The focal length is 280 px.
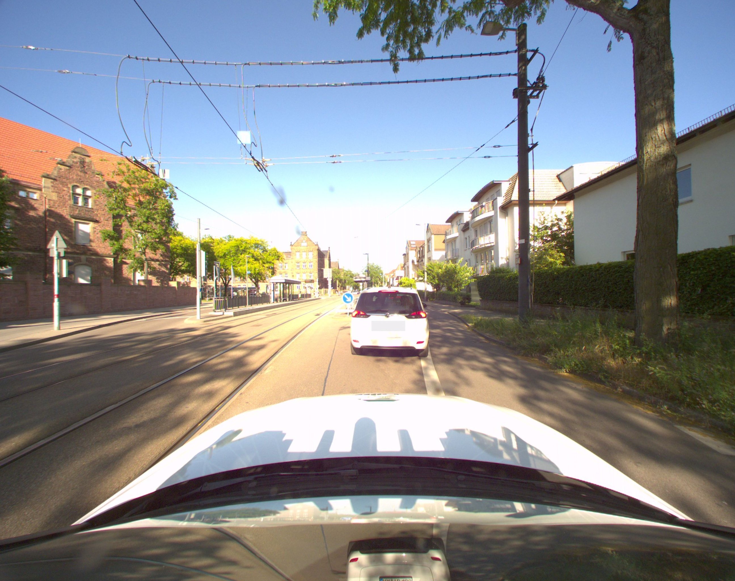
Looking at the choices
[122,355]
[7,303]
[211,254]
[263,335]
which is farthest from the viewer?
[211,254]

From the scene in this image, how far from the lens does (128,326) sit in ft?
42.6

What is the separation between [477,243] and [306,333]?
22.6 m

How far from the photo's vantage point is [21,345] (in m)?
8.32

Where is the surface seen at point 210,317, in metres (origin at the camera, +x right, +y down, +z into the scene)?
(-9.39, 1.63, 15.90)

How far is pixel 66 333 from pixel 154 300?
58.2 feet

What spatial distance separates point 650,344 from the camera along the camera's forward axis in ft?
14.9

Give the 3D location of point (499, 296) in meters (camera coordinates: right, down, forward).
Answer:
(7.62, 0.43, 16.51)

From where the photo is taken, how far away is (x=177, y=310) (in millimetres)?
24904

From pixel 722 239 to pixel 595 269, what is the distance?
4.93m

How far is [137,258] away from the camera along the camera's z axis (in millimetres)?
35261

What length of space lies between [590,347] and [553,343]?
95 cm

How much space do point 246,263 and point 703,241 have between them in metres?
55.3

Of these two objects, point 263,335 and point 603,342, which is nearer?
point 603,342

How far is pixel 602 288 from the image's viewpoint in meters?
9.34

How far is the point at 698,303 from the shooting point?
6.67m

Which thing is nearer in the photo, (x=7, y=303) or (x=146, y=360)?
(x=146, y=360)

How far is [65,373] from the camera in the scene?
5.55 m

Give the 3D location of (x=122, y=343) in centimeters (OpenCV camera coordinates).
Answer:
(-794, 172, 873)

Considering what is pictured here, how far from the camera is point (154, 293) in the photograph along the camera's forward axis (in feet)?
85.7

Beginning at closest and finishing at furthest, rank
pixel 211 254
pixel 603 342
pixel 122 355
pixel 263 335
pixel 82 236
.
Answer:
pixel 603 342 → pixel 122 355 → pixel 263 335 → pixel 82 236 → pixel 211 254

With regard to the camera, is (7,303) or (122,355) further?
(7,303)

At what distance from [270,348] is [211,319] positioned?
9779mm
